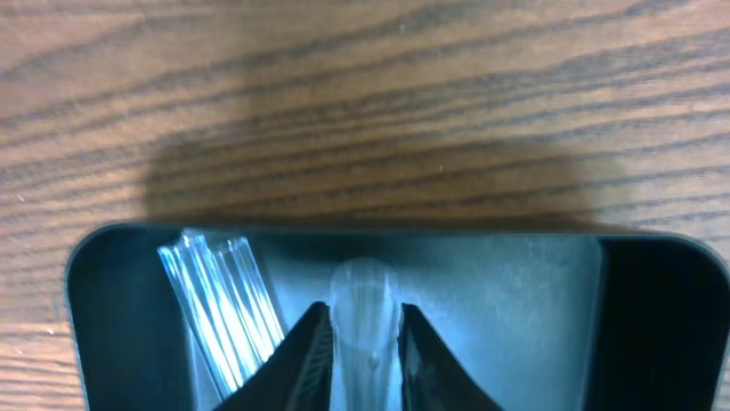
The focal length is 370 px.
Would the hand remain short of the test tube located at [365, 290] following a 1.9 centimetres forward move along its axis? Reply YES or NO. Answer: YES
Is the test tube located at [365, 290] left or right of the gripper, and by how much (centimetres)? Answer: 0.3 centimetres to the left
